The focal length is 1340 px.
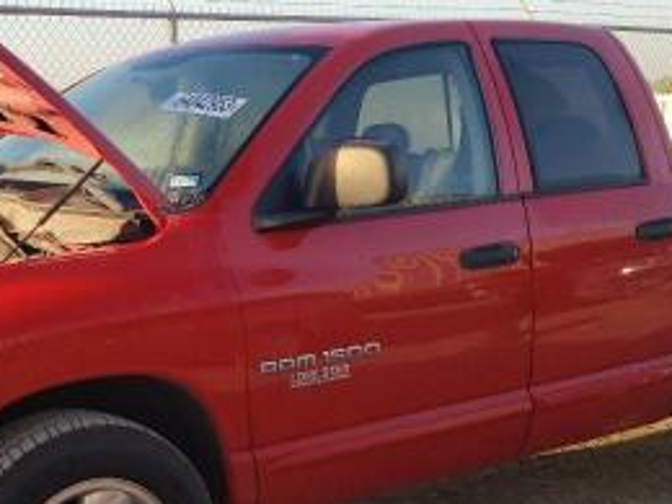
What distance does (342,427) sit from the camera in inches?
154

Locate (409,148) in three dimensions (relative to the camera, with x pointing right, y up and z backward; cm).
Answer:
(23, 33, -429)

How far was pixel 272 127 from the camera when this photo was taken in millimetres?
3886

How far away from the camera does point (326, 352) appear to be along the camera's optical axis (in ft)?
12.5

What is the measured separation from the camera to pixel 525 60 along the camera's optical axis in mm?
4682

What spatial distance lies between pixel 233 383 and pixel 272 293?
27 centimetres

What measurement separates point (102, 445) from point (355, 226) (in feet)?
3.51

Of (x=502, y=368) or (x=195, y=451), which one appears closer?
(x=195, y=451)

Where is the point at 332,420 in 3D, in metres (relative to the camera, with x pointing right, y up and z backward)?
(-0.01, -0.49, -3.88)

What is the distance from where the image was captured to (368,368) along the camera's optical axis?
12.9 ft

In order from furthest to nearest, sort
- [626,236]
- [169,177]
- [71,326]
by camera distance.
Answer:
1. [626,236]
2. [169,177]
3. [71,326]

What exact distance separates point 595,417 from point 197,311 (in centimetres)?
174

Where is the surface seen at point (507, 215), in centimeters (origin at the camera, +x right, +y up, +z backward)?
(54, 11, -435)

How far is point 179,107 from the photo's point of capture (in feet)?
13.8

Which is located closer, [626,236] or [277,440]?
[277,440]

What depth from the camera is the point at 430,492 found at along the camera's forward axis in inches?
217

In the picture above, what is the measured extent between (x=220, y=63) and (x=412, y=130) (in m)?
0.67

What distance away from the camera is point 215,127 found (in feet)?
13.2

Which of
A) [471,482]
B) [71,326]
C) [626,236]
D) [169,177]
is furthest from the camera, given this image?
[471,482]

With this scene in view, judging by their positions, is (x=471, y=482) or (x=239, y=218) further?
(x=471, y=482)

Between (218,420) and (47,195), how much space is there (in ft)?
2.97

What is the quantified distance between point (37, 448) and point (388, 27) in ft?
6.17

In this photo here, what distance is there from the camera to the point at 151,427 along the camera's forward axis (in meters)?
3.62
